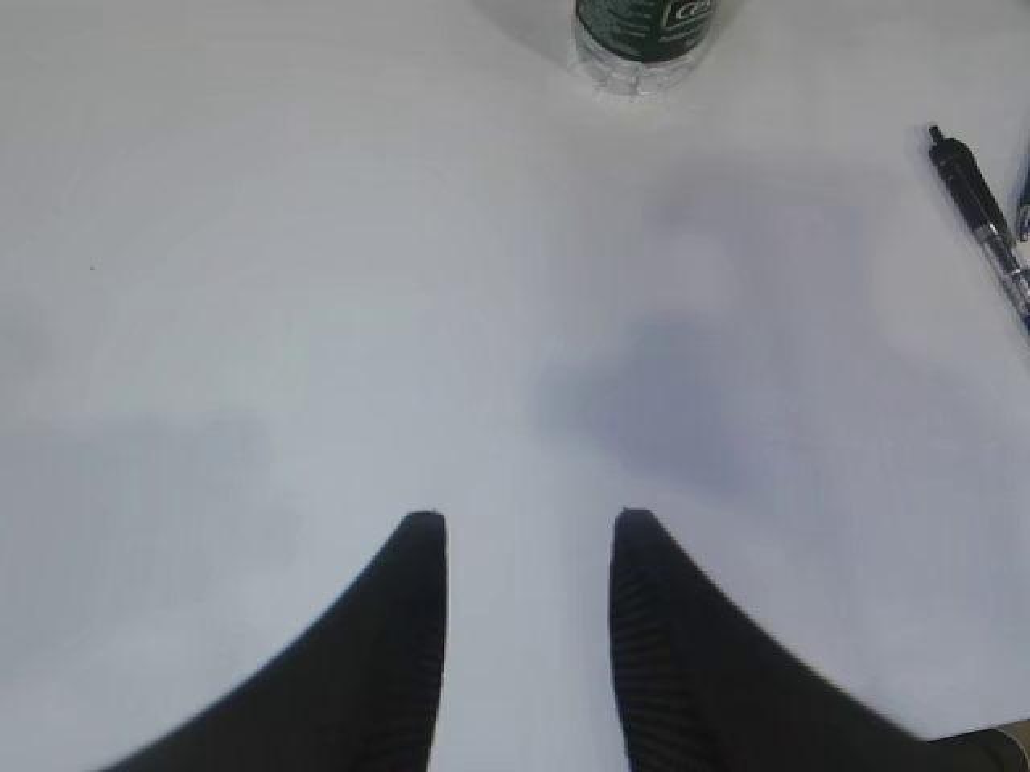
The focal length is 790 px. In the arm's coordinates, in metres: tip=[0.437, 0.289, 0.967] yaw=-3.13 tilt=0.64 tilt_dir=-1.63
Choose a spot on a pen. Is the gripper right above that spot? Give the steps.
Pen: at (982, 217)
Spot straight below the gripper: (494, 574)
Offset right in the image ≈ 0.211 m
Offset up in the image ≈ 0.154 m
Image right, in the arm's axes = (cos(yaw), sin(yaw)) = (cos(-3.13), sin(-3.13)) = (-1.000, -0.012)
Image up, in the arm's axes = (-sin(yaw), cos(yaw)) = (0.012, -1.000)
Move = offset right · image right + offset up · image up = 0.211 · (-1.000, -0.012) + 0.154 · (0.012, -1.000) = (-0.209, -0.157) m
Target = tip + move = (0.437, 0.289) + (-0.209, -0.157) = (0.228, 0.132) m
Length of the move = √((-0.209)² + (-0.157)²) = 0.261 m
Lined up (within 0.02 m)? 0.261 ≥ 0.02, so no
